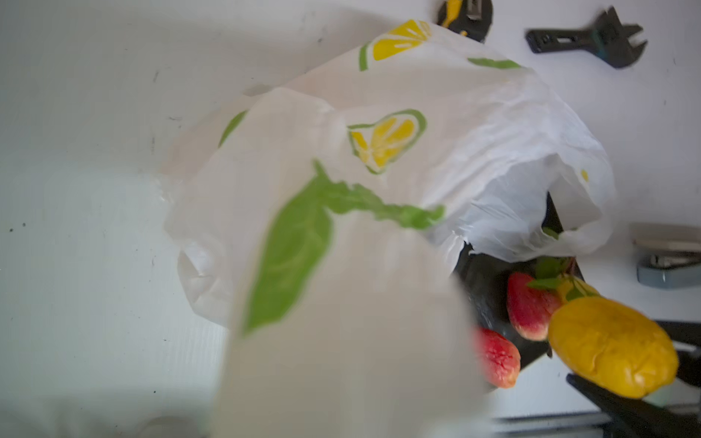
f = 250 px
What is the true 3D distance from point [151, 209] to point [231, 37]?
about 19.8 cm
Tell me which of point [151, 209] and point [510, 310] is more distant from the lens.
point [510, 310]
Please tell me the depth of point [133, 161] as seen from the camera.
about 25.9 cm
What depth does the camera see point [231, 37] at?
about 27.9 cm
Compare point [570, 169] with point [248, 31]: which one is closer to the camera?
point [570, 169]
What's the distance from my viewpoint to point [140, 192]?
about 26.0 cm
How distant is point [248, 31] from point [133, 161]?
about 18.2 cm
